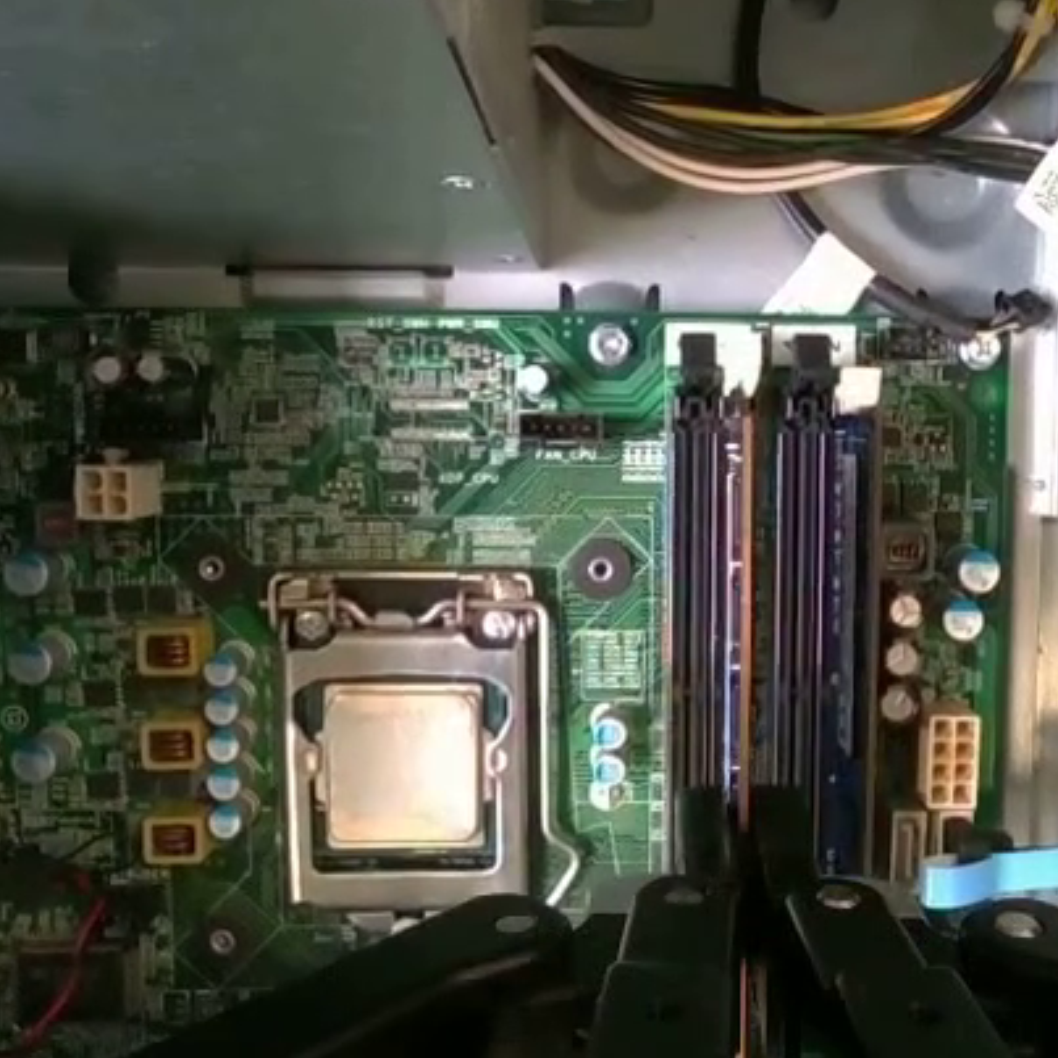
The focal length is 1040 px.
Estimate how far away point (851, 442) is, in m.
0.189
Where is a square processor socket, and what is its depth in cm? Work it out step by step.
Location: (402, 744)
Edges: (401, 683), (401, 849)
Size in the image = 849 - 683 = 166 px
Actual size ≈ 3.3 cm
Distance from the camera = focal length * actual size / size in the image = 1040 * 3.3 / 166 = 20.7 cm
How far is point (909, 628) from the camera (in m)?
0.200
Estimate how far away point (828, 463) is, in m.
0.191
